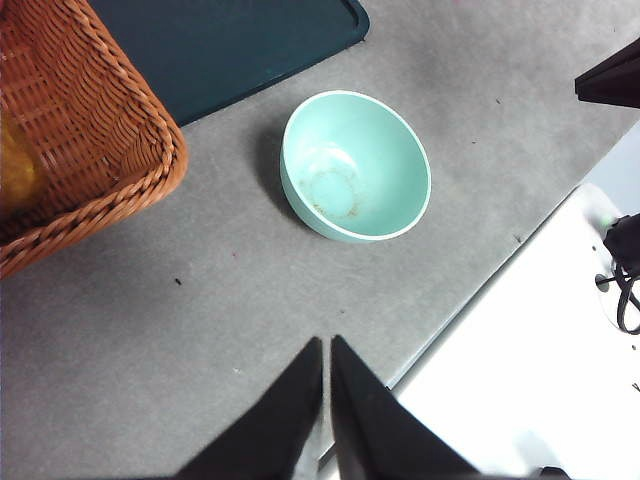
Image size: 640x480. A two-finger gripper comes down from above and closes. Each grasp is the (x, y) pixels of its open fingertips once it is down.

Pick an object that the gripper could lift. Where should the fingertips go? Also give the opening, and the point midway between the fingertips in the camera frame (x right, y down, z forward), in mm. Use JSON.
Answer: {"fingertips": [[285, 236], [310, 199]], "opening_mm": 39, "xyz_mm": [-22, -17, 340]}

